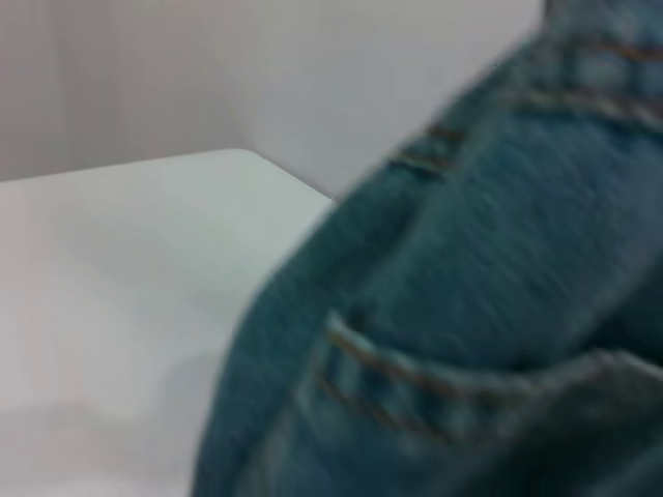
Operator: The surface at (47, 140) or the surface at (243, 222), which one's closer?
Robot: surface at (243, 222)
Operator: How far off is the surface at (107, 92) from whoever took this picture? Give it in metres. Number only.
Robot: 0.993
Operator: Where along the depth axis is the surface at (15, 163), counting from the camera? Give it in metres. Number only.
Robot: 1.027
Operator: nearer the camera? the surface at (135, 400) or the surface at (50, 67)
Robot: surface at (135, 400)
